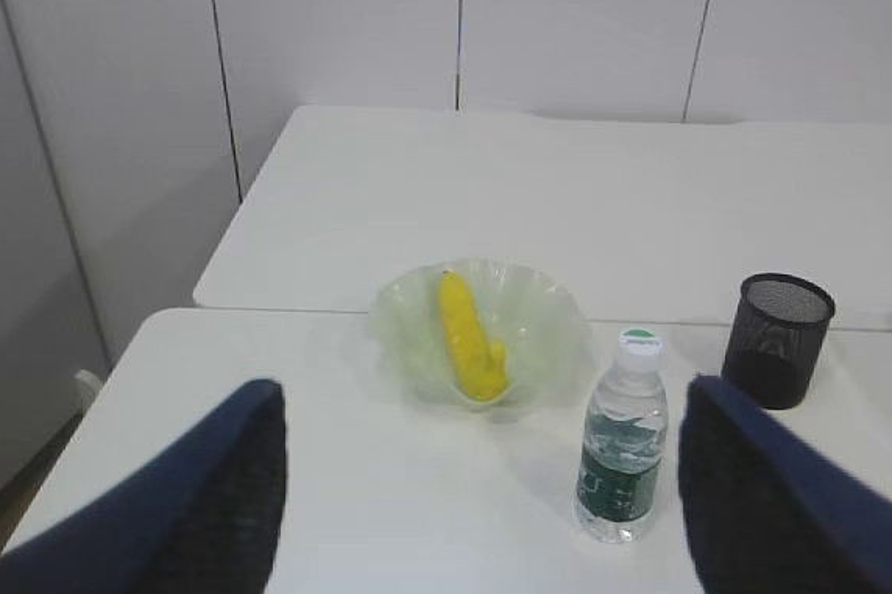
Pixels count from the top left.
The real-world width of the bottle seen at column 621, row 435 is close to 58 mm.
Relative to the camera, the plate seen at column 407, row 335 sits at a depth of 781 mm.
The bottle seen at column 621, row 435 lies at a distance from the plate seen at column 407, row 335 of about 290 mm.
The bottle seen at column 621, row 435 lies at roughly 551 mm from the camera.
